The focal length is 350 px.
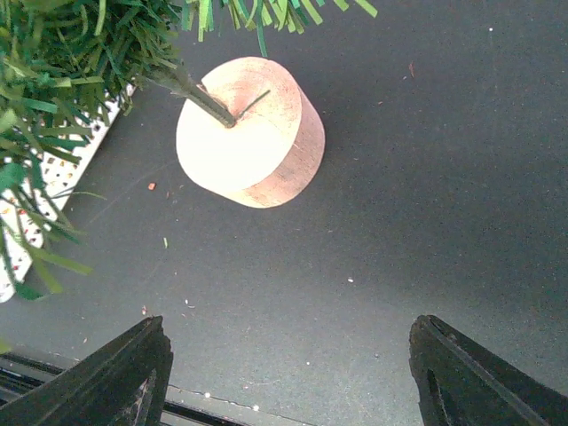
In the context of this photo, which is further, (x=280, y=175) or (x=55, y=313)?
(x=55, y=313)

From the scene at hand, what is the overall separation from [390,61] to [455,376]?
0.228 meters

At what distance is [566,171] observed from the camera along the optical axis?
0.190 metres

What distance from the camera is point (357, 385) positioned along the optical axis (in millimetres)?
212

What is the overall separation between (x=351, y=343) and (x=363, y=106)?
16.0cm

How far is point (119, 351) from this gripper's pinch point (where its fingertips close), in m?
0.044

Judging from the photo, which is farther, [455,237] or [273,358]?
[273,358]

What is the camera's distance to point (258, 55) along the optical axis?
29.3 cm

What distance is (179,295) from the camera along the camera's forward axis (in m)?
0.277

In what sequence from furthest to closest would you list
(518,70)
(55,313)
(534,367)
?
(55,313)
(518,70)
(534,367)

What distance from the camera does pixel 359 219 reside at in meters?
0.231

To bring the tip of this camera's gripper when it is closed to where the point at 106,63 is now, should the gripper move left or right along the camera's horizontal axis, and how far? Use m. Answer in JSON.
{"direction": "left", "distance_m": 0.061}

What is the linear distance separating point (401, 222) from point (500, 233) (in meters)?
0.054

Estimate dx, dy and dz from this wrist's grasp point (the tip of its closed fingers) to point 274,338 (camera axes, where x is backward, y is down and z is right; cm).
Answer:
(-14.3, 5.2, -0.7)

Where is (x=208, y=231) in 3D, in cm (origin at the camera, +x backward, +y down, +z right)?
(-27.8, 1.4, -5.8)

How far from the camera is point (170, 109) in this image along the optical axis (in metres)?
0.321

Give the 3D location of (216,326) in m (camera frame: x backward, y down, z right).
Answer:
(-0.259, 0.083, -0.047)

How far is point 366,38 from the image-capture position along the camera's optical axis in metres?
0.255

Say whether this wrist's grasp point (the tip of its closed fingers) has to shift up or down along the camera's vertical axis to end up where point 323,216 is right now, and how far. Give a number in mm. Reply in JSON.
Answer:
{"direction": "up", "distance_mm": 31}

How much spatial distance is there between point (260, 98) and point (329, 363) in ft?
0.571

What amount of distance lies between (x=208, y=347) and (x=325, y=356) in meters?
0.090

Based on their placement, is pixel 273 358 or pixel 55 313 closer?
pixel 273 358

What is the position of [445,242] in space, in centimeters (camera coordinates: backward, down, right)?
(-20.8, 1.7, 9.9)

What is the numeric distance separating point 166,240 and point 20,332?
199mm

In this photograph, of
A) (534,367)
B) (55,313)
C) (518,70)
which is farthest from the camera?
(55,313)

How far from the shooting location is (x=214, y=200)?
0.282 m

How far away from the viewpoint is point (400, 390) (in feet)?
0.662
